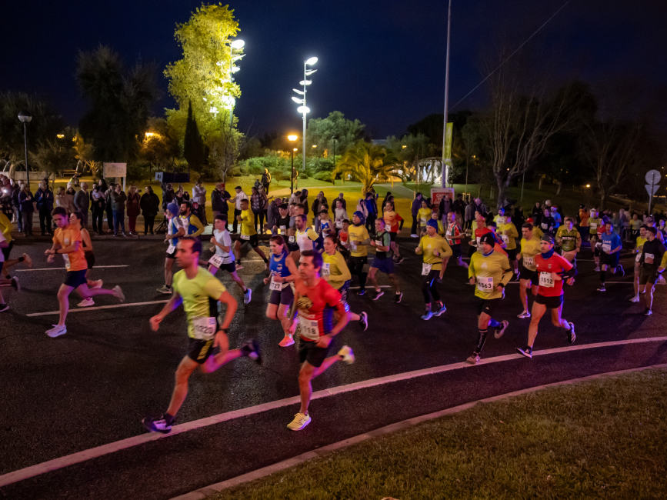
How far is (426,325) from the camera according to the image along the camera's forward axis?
8.99 m

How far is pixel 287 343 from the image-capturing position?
7.71 m

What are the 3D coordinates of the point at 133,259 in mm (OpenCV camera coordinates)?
(-5848, 281, 14409)

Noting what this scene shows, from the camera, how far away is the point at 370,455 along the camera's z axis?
4496 millimetres

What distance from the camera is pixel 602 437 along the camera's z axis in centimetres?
486

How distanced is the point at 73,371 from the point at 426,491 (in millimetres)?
4989

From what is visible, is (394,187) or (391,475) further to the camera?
(394,187)

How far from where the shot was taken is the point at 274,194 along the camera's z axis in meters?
37.4

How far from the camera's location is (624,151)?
37969mm

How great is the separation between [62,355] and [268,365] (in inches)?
117

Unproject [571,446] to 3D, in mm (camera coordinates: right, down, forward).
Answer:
(2368, 1958, 4678)

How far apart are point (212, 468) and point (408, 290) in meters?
8.00

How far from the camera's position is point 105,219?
23.3 m

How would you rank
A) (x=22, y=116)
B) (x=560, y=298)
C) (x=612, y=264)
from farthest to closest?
(x=22, y=116) > (x=612, y=264) > (x=560, y=298)

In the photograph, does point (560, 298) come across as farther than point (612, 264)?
No

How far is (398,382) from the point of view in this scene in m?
6.37

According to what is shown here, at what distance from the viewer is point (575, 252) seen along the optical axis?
8893mm

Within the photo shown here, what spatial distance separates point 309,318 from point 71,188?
54.9 feet

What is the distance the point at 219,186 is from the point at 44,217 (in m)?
6.23

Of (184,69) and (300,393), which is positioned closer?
(300,393)

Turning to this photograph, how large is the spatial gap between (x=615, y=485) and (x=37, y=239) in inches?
717

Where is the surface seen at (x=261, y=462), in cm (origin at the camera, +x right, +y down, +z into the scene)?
(-67, 199, 455)

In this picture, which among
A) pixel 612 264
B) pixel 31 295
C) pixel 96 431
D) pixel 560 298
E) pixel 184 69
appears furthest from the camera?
pixel 184 69
